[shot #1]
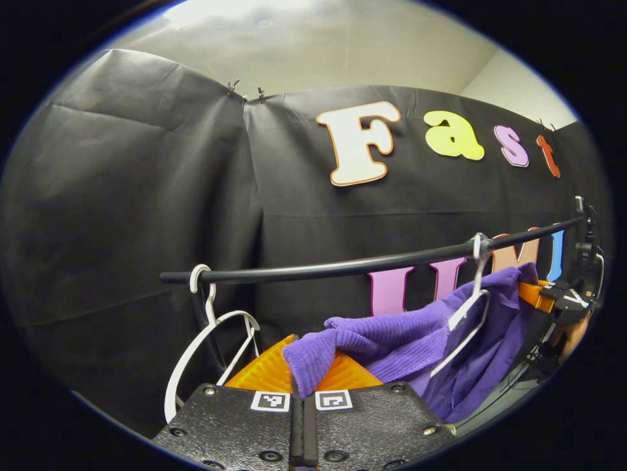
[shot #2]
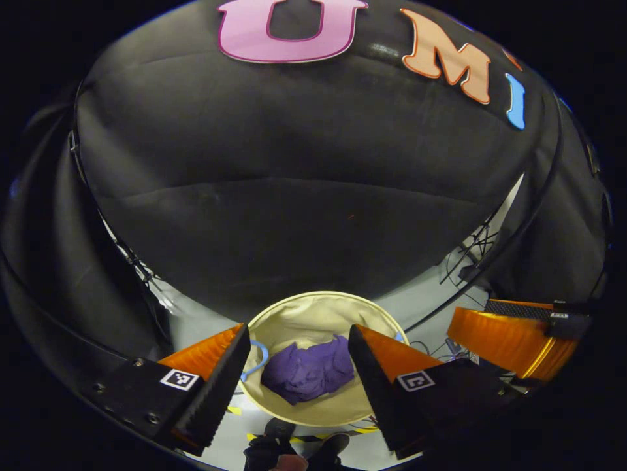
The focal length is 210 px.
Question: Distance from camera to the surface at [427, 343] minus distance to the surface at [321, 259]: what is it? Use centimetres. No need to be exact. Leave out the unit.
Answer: 23

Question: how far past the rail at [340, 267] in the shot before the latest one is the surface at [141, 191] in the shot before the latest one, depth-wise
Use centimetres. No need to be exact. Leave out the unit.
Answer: 6

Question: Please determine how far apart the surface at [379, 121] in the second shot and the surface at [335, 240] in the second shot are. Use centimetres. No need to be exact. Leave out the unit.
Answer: 36

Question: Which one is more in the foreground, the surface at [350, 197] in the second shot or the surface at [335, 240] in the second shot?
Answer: surface at [350, 197] in the second shot

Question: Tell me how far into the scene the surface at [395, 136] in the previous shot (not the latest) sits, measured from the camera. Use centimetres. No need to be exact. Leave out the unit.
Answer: 54

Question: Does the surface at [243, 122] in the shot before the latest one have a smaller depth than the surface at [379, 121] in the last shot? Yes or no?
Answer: No.

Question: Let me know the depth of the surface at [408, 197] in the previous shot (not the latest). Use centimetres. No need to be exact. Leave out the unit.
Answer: 53

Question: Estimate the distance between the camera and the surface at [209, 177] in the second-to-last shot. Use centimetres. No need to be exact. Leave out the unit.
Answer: 42

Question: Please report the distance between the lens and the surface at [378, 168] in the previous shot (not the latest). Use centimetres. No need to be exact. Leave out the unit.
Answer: 55

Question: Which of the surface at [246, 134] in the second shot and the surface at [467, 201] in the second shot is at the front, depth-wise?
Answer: surface at [246, 134] in the second shot

